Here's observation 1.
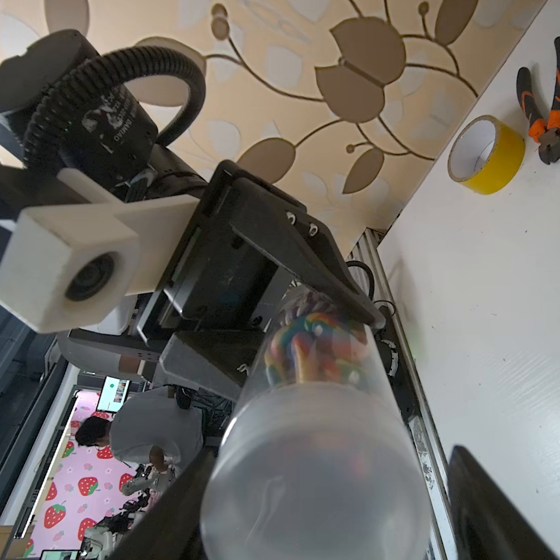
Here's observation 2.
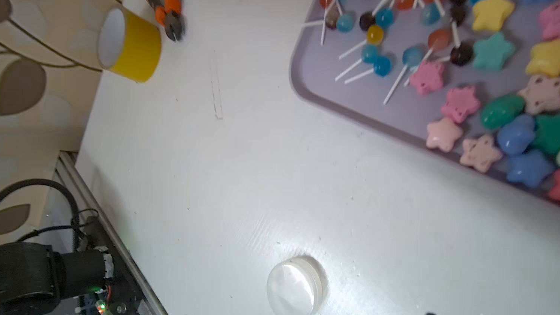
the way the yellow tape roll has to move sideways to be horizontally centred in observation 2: right.
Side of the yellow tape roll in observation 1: right.
